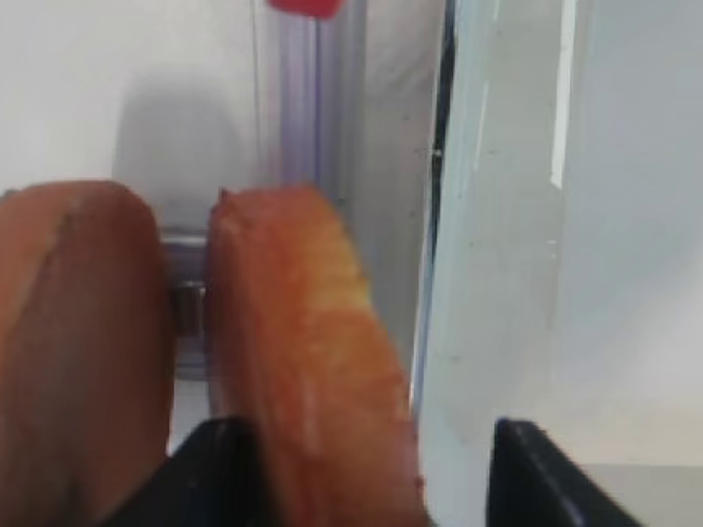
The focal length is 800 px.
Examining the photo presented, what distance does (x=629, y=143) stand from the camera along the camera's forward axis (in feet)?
0.551

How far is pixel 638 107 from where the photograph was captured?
164 mm

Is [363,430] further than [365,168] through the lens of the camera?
No

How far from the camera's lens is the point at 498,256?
18.0 cm

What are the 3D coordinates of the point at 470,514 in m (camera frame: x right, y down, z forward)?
(0.031, 0.066, 0.212)

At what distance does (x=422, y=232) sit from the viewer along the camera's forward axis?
0.177 metres

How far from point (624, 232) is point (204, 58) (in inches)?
3.83

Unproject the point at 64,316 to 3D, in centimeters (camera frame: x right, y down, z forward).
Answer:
(-4.0, 0.7, 11.2)

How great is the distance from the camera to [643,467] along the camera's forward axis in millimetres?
210

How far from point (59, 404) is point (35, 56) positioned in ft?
0.267

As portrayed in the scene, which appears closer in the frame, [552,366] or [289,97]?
[289,97]

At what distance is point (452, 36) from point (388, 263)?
5.2cm

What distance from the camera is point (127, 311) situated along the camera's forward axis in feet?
0.460

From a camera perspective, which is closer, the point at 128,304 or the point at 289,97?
the point at 128,304

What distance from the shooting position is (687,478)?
208 mm

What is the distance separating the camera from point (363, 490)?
9.1 cm

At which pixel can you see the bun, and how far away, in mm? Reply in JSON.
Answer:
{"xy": [319, 419], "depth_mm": 92}

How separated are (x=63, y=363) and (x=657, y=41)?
0.405ft
